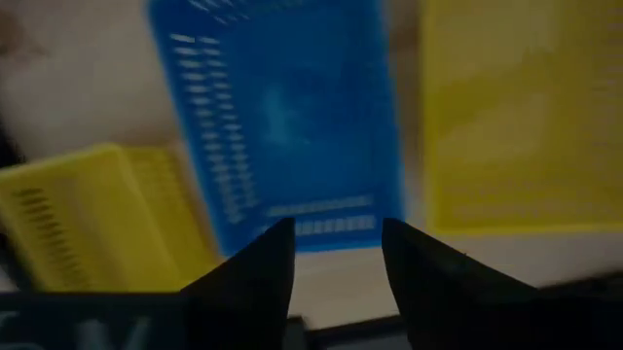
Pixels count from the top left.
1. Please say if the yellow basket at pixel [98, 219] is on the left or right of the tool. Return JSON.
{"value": "left"}
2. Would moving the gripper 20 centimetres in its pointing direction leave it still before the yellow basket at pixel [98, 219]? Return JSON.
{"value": false}
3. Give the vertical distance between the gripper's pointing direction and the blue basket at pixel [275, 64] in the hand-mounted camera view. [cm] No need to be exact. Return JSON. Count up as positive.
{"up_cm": 5}
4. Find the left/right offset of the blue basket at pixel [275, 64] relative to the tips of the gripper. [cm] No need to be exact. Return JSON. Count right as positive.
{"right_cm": -4}
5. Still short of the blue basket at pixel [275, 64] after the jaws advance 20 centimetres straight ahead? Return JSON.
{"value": false}
